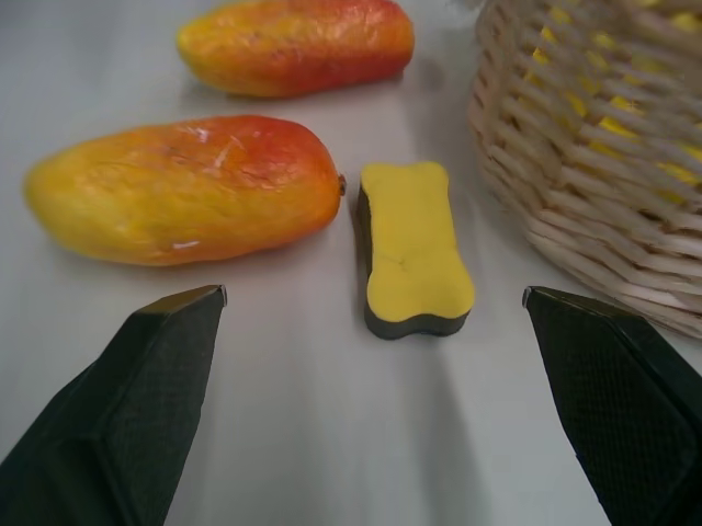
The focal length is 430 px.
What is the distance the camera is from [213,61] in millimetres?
198

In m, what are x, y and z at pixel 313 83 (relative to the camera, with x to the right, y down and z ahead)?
(-0.016, -0.090, 0.219)

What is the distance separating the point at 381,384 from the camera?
153 mm

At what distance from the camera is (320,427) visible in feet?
0.475

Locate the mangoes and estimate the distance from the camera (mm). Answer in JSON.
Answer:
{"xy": [187, 186], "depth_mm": 145}

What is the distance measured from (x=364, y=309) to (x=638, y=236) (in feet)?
0.322

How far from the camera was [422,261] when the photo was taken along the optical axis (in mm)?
162

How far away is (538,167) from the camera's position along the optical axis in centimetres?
15.9

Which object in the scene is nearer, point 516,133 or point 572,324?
point 572,324

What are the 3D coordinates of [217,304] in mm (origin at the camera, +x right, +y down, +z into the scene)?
(-28, 10, 97)

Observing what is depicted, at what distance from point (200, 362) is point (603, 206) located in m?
0.137

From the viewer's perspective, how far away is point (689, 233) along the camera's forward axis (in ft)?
0.446

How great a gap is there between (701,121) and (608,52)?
3.0 cm

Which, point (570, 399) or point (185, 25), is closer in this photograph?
point (570, 399)

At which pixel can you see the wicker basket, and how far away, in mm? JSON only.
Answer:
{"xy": [597, 164], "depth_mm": 138}

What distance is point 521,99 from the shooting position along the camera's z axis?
0.154 m

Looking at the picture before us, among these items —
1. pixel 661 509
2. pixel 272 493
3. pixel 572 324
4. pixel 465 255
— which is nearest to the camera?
pixel 661 509

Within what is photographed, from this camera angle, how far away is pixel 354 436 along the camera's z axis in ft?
0.471
